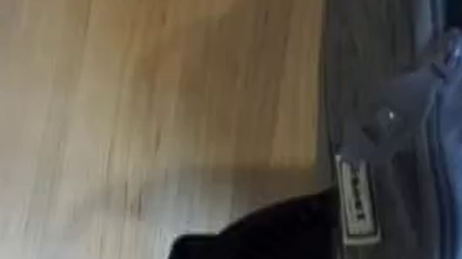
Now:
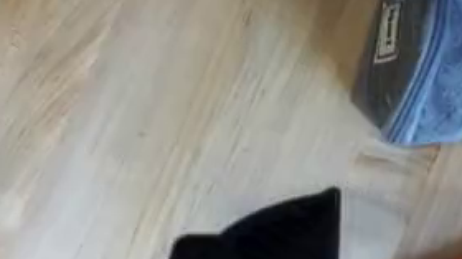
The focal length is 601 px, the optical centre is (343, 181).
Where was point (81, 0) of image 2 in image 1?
out of view
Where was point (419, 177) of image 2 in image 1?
out of view
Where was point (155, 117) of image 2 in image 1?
out of view
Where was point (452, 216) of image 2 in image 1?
out of view
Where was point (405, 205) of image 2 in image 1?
out of view
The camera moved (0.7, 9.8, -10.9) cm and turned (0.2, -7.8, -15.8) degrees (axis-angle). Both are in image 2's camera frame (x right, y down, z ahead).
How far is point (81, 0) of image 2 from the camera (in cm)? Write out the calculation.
Same point in image 1: out of view, so can't triangulate
Depth ≈ 40.4 cm
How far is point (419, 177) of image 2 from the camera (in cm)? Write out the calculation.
Same point in image 1: out of view, so can't triangulate
Depth ≈ 37.4 cm
